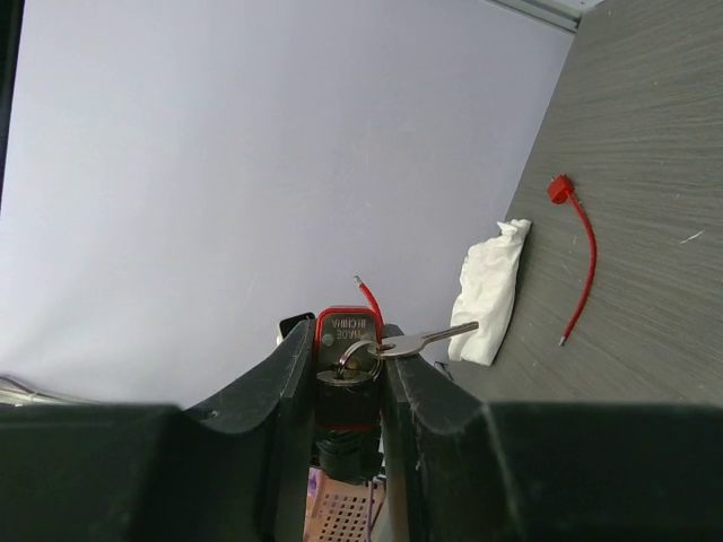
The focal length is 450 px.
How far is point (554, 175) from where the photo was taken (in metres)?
0.719

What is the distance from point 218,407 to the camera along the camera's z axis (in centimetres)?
7.6

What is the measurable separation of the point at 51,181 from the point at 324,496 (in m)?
0.880

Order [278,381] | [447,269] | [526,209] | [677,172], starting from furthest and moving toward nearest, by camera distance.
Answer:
[447,269]
[526,209]
[677,172]
[278,381]

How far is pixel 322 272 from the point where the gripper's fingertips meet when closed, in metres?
0.765

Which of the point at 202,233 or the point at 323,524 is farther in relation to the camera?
the point at 323,524

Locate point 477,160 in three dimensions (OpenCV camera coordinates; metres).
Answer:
(0.241, -0.228, 0.876)

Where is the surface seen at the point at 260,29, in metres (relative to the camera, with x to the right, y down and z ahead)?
(-0.167, -0.434, 0.775)

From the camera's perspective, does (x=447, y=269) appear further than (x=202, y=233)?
Yes

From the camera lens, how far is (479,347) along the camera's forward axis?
751 mm

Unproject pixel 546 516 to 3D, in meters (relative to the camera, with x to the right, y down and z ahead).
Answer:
(0.013, 0.017, 0.030)

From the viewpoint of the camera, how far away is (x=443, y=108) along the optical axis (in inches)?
33.28

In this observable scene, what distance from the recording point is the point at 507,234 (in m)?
0.739

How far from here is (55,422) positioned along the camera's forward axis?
0.033 metres

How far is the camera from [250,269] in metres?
0.894

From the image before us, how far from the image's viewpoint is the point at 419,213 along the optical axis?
2.937 feet

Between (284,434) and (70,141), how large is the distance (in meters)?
0.912

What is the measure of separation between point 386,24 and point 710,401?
744 mm

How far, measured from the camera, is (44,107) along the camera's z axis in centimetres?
77.2

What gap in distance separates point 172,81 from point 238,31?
0.486 ft

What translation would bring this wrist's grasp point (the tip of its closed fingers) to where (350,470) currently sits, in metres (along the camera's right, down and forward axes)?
(-0.003, 0.183, 0.307)

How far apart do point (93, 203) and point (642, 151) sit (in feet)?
2.918

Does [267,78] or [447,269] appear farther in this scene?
[447,269]

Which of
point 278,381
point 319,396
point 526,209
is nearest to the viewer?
point 278,381

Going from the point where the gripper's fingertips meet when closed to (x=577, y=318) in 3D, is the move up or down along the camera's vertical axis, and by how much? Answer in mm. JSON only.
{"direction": "down", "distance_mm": 37}

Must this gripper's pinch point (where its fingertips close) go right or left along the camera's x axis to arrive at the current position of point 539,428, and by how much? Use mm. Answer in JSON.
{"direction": "right", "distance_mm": 16}

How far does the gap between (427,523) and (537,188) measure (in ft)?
2.559
